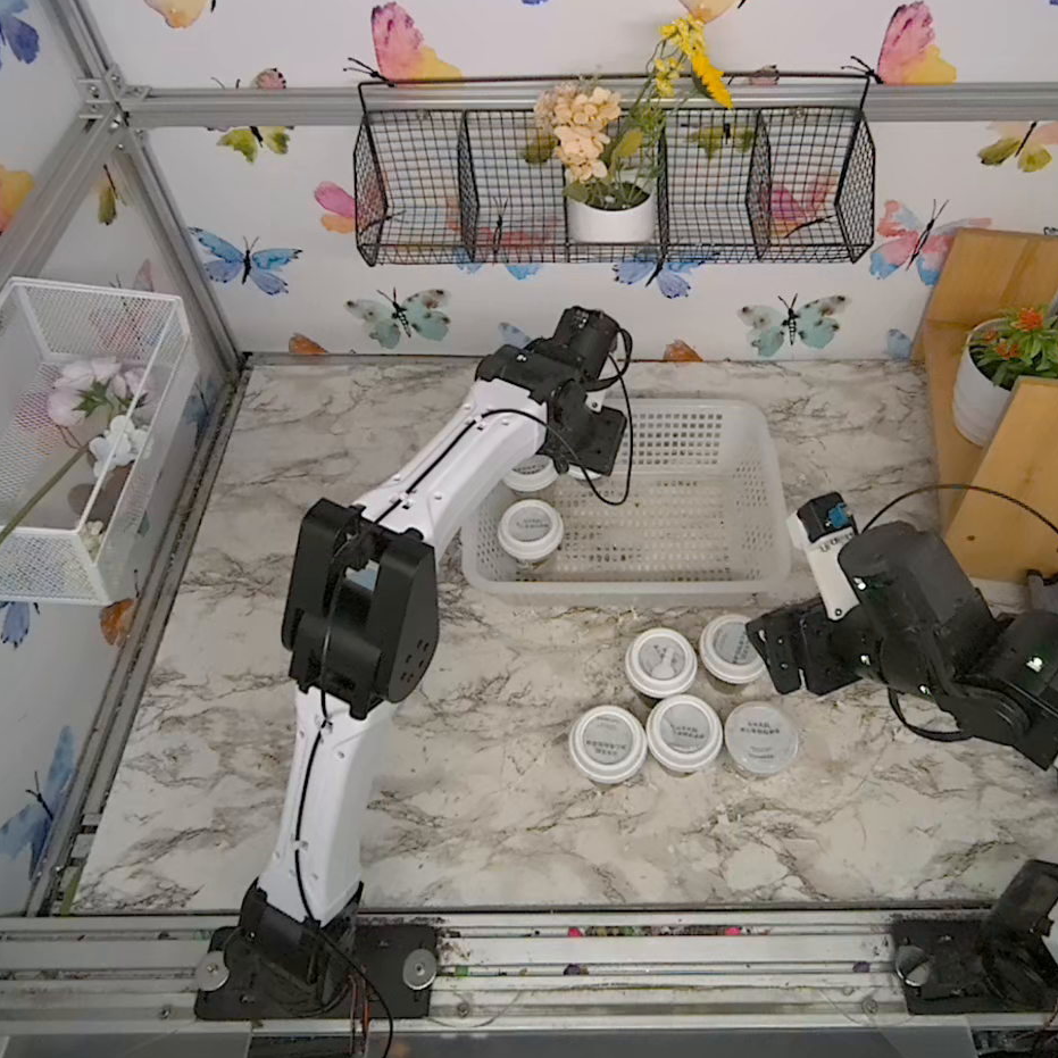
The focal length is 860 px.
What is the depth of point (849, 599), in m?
0.68
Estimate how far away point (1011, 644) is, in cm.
53.3
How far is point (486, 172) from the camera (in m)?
1.00
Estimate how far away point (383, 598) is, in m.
0.56
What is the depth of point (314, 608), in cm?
57.7
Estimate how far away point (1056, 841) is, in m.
0.83
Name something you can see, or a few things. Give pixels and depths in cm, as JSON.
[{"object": "yogurt cup", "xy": [658, 661], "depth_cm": 87.1}, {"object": "pink artificial flower stem", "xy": [97, 406], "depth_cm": 76.6}, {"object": "white pot beige flowers", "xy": [607, 144], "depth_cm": 84.1}, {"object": "white pot green plant", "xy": [997, 351], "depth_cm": 94.3}, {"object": "white wire mesh box", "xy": [56, 441], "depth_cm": 75.0}, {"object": "aluminium base rail", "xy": [440, 972], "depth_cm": 75.2}]
